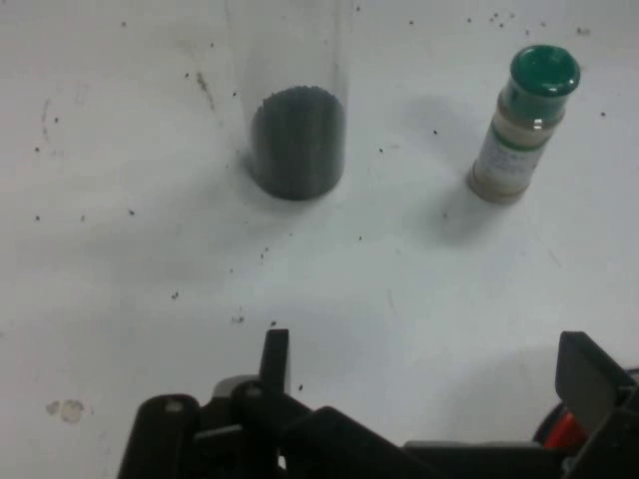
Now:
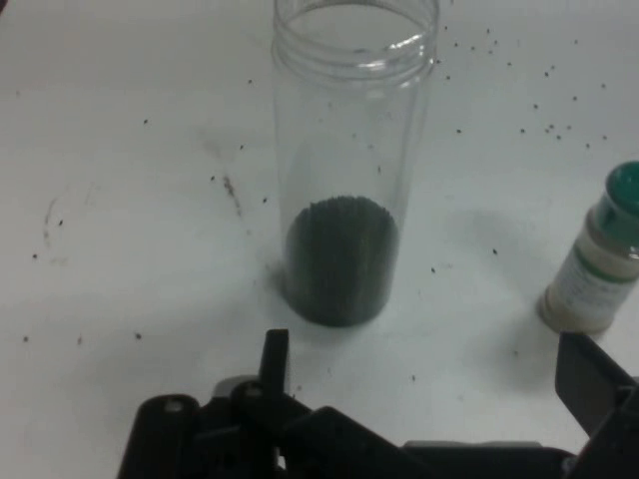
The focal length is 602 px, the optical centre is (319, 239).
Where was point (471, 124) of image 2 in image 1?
[422, 15]
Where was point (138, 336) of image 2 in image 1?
[131, 213]
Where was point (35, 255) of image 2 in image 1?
[37, 149]
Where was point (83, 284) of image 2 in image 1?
[81, 173]
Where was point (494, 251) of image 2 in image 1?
[435, 132]
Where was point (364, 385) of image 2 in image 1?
[321, 246]
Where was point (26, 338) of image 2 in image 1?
[37, 217]
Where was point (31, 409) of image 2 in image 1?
[49, 273]
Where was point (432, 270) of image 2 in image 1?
[380, 151]
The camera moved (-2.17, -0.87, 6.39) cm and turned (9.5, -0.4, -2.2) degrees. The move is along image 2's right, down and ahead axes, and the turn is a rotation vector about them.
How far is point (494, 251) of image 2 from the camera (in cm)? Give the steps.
Same point in image 1: (435, 132)
Lens distortion: small
Corrected for the turn = (435, 132) rotated by (-9.5, 0.4, 2.2) degrees = (440, 237)
Disparity in x = 440 − 494 = -54 px
Pixels from centre = 440 − 319 = 121 px
Depth = (focal length × move right − pixels from centre × move ahead) ÷ disparity = (602 × (-2.17) − 121 × 6.39) ÷ (-54) = (-1306.34 − 773.19) ÷ (-54) = -2079.53 ÷ (-54) = 38.5 cm
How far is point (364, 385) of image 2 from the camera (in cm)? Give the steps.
Same point in image 1: (321, 246)
Lens distortion: small
Corrected for the turn = (321, 246) rotated by (-9.5, 0.4, 2.2) degrees = (323, 347)
Disparity in x = 323 − 364 = -41 px
Pixels from centre = 323 − 319 = 4 px
Depth = (focal length × move right − pixels from centre × move ahead) ÷ disparity = (602 × (-2.17) − 4 × 6.39) ÷ (-41) = (-1306.34 − 25.56) ÷ (-41) = -1331.9 ÷ (-41) = 32.5 cm
